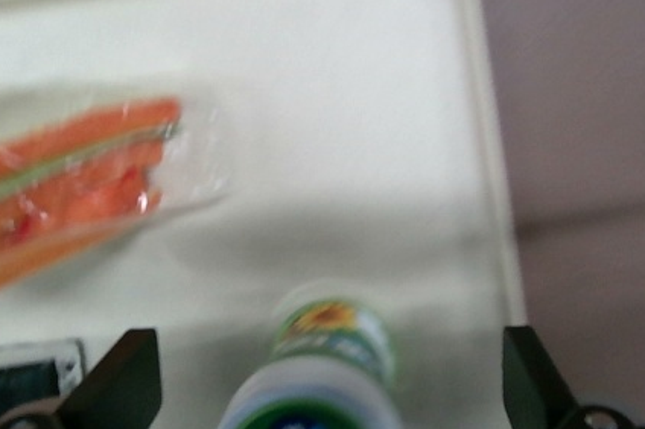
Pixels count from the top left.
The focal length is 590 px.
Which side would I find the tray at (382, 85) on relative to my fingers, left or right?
right
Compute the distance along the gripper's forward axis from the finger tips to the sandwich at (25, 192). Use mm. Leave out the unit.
28
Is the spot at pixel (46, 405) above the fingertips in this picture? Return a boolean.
false
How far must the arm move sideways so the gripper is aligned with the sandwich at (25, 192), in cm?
9.8 left
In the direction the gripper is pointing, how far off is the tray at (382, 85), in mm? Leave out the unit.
94
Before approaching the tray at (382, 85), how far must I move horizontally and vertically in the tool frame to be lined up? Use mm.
13 right and 61 up
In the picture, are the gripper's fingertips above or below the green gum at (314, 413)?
above
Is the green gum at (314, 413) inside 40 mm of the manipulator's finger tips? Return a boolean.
true
